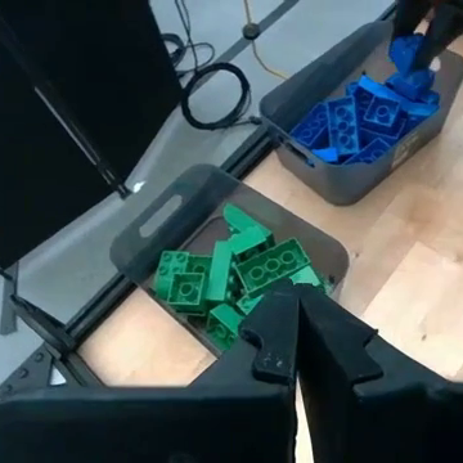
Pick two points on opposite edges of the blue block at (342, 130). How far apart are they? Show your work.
Actual size ≈ 6.4 cm
Endpoints: (340, 98), (345, 153)
Size in the image = √((345 - 340)² + (153 - 98)²) = 55 px
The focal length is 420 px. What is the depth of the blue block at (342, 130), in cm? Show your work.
Depth = focal length × actual size / size in the image = 420 × 6.4 / 55 = 48.9 cm
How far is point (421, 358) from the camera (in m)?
0.371
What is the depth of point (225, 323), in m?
0.377
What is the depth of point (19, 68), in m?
1.155
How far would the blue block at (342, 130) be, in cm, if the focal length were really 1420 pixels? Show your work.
Depth = focal length × actual size / size in the image = 1420 × 6.4 / 55 = 165.2 cm
